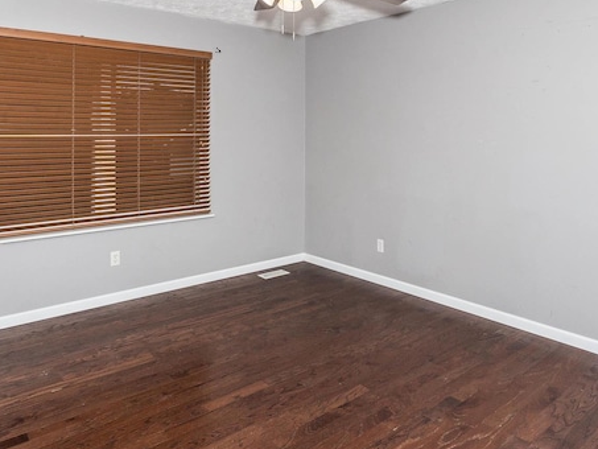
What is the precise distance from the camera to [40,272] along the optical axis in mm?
3530

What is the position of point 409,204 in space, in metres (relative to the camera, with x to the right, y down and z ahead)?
(0.93, -0.17, 4.23)

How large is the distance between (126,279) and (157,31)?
203 cm

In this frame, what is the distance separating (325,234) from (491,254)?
175 centimetres

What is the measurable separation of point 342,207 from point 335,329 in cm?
159

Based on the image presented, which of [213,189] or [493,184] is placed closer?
[493,184]

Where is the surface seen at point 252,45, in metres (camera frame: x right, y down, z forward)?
(-0.43, -1.66, 4.56)

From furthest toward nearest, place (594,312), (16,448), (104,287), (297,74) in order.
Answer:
1. (297,74)
2. (104,287)
3. (594,312)
4. (16,448)

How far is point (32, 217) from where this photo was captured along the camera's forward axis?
3.45 meters

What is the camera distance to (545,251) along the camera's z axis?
340cm

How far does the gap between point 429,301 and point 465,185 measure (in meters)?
0.99

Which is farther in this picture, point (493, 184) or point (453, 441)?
point (493, 184)

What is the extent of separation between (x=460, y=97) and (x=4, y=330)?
12.1 ft

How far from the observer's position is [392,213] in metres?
4.37

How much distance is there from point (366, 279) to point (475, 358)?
5.41ft

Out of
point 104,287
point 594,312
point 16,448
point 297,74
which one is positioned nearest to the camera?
point 16,448

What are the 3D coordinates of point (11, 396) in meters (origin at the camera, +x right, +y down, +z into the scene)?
(-1.49, 0.89, 2.52)

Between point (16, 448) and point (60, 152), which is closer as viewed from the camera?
point (16, 448)

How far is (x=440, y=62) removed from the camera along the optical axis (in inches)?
152

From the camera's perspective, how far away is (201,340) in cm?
327

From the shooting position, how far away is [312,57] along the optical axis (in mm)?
4931

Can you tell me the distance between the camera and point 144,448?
214 cm

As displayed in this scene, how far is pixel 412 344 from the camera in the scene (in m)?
3.28
